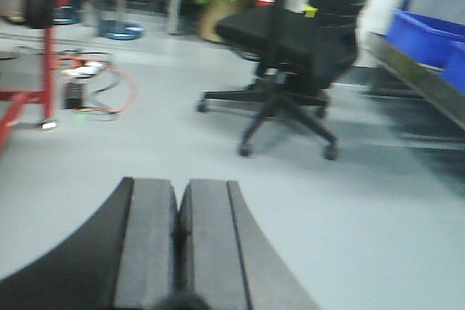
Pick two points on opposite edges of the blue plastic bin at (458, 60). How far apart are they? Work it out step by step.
Real size ≈ 19.2 cm
Edge pixels: (458, 43), (458, 89)
Size in the image = 89 - 43 = 46 px
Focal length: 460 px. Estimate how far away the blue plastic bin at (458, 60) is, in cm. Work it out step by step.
Depth = focal length * real size / size in the image = 460 * 19.2 / 46 = 192.0 cm
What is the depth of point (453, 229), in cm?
160.4
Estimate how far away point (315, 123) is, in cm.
199.0
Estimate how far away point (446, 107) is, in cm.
185.4
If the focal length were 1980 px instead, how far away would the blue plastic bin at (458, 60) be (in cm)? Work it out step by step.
Depth = focal length * real size / size in the image = 1980 * 19.2 / 46 = 826.4 cm
